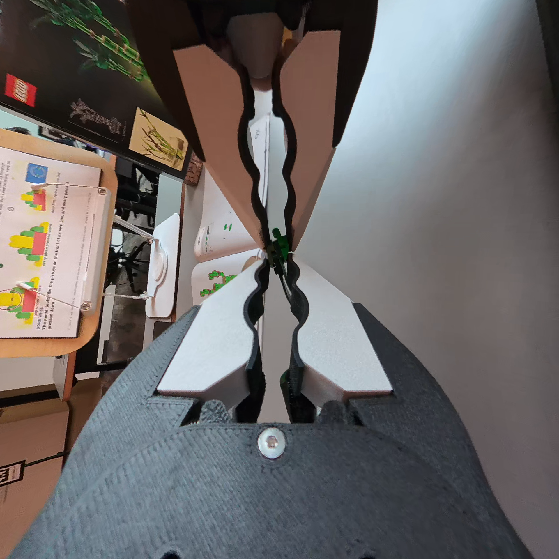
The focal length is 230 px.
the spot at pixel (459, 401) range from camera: 14.9 cm
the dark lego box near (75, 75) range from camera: 31.8 cm
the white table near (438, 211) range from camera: 17.0 cm
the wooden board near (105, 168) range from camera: 41.1 cm
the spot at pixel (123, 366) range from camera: 170.1 cm
